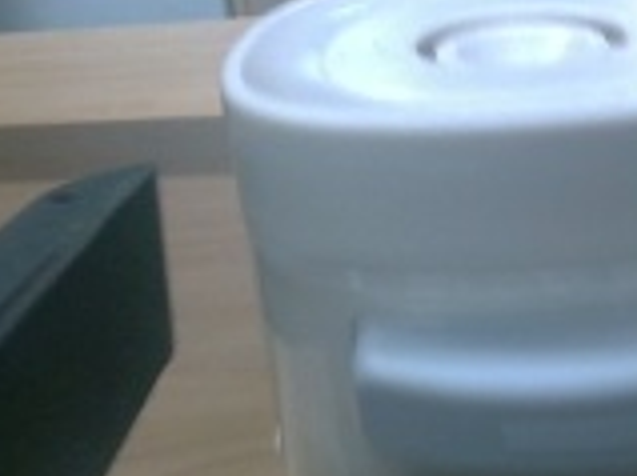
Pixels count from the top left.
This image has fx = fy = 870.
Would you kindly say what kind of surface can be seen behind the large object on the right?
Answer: A light wooden surface is behind the large object.
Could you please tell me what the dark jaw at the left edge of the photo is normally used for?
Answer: Gripping objects
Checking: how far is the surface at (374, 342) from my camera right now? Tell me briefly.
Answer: Close to 0.069 m.
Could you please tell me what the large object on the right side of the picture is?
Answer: It is a white container with a lid.
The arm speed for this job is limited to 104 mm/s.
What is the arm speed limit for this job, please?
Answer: 104 mm/s
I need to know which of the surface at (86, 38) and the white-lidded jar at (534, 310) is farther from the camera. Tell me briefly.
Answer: Looks like the surface at (86, 38).
